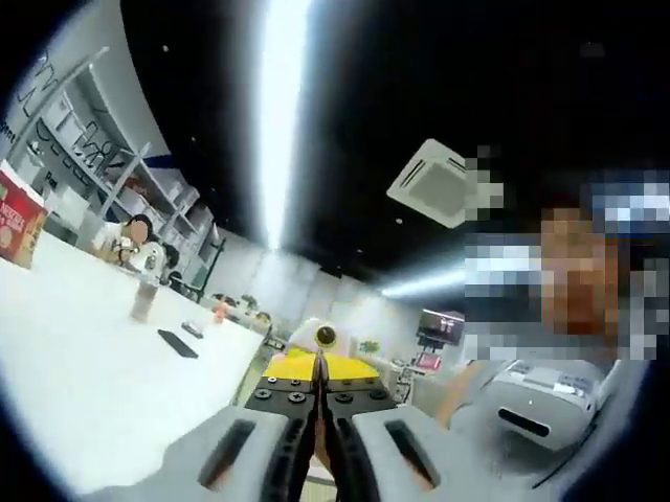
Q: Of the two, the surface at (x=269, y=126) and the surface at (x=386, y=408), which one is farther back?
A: The surface at (x=269, y=126)
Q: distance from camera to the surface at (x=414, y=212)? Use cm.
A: 259 centimeters
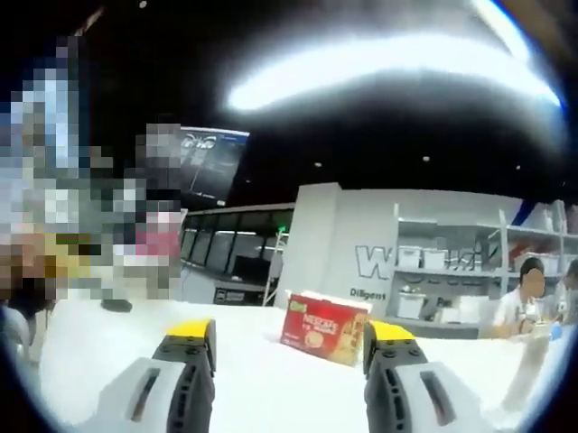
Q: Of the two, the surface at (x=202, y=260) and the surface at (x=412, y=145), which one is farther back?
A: The surface at (x=202, y=260)
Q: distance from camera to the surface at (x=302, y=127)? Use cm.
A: 204 centimeters
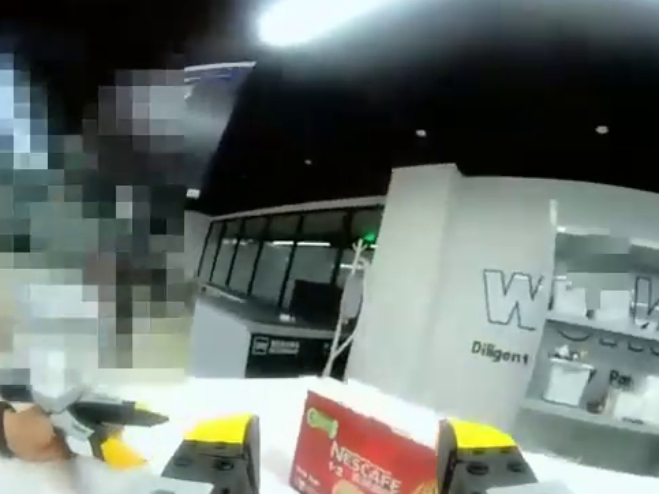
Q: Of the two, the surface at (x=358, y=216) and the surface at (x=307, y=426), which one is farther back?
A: The surface at (x=358, y=216)
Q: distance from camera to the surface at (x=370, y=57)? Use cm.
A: 168 centimeters
